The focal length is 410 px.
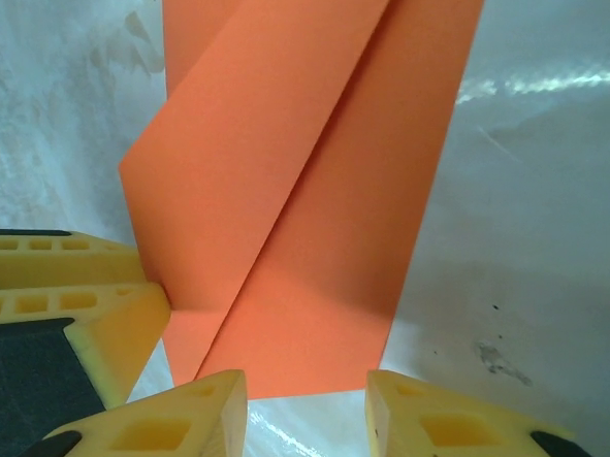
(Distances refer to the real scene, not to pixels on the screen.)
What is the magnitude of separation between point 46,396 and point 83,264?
56mm

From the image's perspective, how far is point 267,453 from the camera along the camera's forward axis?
6.33 inches

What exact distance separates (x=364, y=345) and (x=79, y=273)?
0.103 metres

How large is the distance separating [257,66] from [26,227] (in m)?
0.317

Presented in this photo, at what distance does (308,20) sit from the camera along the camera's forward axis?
0.286 ft

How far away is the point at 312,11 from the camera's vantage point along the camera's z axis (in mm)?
86

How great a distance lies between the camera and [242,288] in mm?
134

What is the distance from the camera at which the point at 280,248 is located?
11.6 centimetres

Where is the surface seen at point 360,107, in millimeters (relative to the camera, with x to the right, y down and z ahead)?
(12, -25, 86)

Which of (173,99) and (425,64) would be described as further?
(173,99)

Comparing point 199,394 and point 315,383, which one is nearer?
point 199,394

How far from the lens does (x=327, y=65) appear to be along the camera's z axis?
0.287 feet

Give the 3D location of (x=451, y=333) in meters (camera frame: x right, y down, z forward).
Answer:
(0.032, 0.023, 0.088)

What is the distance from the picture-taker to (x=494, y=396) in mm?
85

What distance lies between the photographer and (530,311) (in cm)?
7.5

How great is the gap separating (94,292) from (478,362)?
106 millimetres

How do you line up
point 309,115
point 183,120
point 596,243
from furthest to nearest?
point 183,120, point 309,115, point 596,243

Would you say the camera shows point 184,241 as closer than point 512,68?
No

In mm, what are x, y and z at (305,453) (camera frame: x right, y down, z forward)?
(0, 80, 142)

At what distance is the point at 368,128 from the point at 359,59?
14 mm

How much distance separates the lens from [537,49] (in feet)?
0.207

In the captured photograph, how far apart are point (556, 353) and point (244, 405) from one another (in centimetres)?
6.4

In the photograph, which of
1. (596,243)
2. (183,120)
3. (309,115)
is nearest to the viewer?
(596,243)
